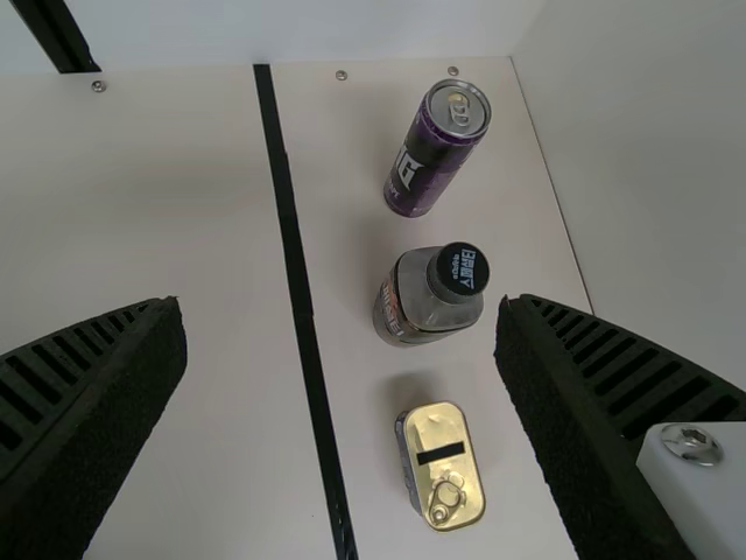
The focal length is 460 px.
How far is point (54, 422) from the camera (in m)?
0.069
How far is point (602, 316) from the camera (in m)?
0.494
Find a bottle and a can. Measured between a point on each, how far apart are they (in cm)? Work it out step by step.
Bottle: at (428, 300), depth ≈ 32.6 cm
Can: at (455, 113), depth ≈ 35.8 cm
Offset across the image ≈ 14.7 cm
Depth offset = 35.8 - 32.6 = 3.2 cm
Straight-line distance = √(offset across the image² + depth offset²) = √(14.7² + 3.2²) = 15.0 cm
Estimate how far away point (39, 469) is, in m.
0.061
